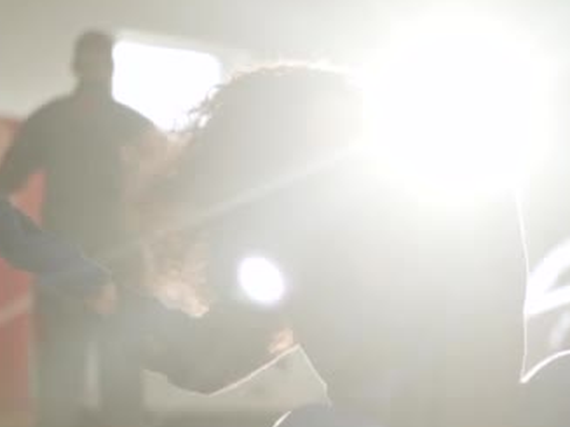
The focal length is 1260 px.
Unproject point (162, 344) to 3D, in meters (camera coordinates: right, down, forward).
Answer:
(-0.19, 0.20, 1.96)

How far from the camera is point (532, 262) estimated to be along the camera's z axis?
53.7ft

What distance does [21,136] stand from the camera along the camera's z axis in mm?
5216

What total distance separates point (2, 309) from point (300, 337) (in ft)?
28.9

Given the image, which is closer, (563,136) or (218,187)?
(218,187)

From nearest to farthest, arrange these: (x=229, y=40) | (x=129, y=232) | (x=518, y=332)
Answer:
(x=518, y=332) < (x=129, y=232) < (x=229, y=40)

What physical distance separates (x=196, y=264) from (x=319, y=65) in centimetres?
39

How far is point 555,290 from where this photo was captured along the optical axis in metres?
9.16

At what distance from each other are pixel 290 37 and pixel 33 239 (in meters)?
11.9

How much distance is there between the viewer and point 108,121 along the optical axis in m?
5.20

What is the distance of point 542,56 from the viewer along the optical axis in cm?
1635

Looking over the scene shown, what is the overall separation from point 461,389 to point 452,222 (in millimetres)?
231

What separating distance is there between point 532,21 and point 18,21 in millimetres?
6890

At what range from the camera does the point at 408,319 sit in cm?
182

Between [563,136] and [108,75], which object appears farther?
[563,136]

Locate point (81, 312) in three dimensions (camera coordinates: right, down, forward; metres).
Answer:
(-0.79, 0.39, 4.97)

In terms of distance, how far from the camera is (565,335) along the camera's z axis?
8.48 meters

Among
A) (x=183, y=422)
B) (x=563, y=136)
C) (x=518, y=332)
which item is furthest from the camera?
(x=563, y=136)

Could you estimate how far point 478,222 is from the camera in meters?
1.72

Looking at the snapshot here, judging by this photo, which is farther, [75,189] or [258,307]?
[75,189]

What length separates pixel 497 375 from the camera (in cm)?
172

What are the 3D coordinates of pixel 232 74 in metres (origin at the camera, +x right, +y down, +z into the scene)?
(-0.09, -0.23, 2.08)

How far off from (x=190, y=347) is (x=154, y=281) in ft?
0.83
